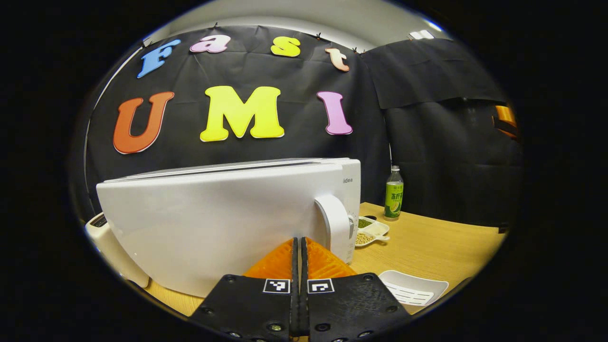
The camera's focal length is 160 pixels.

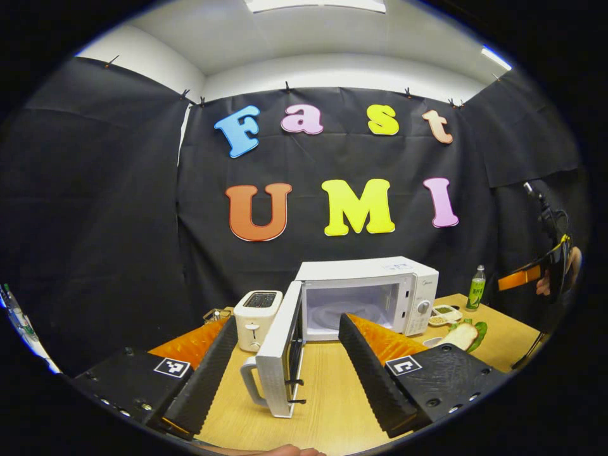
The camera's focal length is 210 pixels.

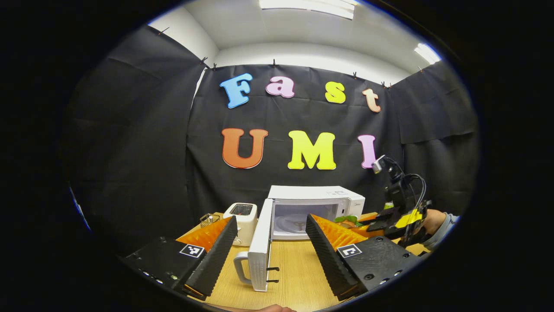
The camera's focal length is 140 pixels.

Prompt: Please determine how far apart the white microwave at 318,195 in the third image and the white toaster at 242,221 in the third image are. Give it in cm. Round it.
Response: 32

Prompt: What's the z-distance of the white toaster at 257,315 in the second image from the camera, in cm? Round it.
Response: 45

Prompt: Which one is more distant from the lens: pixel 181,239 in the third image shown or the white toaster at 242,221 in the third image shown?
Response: white toaster at 242,221 in the third image shown

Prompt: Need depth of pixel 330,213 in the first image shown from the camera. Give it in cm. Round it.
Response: 14

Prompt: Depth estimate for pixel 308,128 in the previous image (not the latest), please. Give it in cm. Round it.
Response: 93

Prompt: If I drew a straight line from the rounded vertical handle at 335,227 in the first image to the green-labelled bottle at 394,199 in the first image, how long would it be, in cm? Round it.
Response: 38

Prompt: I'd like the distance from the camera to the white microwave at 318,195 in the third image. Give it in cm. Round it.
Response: 53

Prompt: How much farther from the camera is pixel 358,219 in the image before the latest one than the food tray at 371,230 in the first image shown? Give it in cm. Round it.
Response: 51

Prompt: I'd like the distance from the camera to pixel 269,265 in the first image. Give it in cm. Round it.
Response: 9

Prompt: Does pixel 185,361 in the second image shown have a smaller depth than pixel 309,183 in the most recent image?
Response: yes

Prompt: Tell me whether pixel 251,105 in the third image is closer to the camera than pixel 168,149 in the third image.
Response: no

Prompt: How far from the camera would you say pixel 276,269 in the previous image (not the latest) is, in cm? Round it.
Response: 87

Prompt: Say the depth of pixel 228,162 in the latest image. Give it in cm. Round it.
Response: 85

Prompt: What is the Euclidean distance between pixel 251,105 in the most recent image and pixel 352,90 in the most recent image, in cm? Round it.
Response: 87

